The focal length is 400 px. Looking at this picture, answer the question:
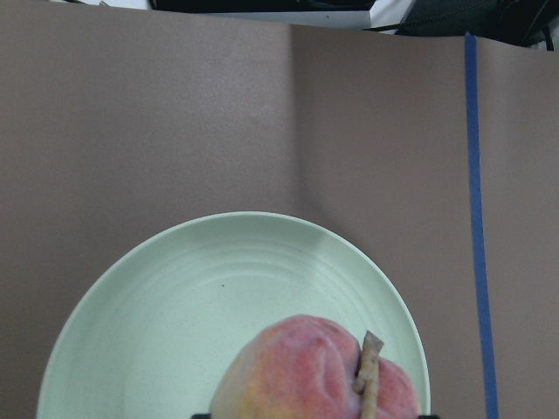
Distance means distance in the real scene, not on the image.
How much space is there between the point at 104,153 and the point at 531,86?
34.7cm

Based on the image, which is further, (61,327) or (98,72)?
(98,72)

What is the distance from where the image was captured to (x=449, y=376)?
0.289 meters

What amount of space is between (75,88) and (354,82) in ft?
0.655

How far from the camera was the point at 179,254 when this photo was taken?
9.91 inches

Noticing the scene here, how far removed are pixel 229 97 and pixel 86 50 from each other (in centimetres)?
10.1

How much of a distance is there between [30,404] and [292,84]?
269mm

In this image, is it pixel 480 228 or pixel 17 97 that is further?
pixel 480 228

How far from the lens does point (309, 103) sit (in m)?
0.301

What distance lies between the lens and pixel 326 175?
29.5cm

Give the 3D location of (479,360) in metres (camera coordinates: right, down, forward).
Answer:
(0.147, 0.113, 0.295)

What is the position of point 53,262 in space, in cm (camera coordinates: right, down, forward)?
(-14.1, 3.4, 25.2)

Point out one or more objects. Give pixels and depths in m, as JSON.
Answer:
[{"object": "peach", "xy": [306, 371], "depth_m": 0.140}]

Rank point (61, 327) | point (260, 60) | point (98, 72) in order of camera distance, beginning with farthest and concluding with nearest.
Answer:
point (260, 60)
point (98, 72)
point (61, 327)

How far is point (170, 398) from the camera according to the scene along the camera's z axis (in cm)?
24.6

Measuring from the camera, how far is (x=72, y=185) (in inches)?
10.26

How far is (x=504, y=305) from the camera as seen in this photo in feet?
1.007

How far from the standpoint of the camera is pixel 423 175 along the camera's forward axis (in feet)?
1.018
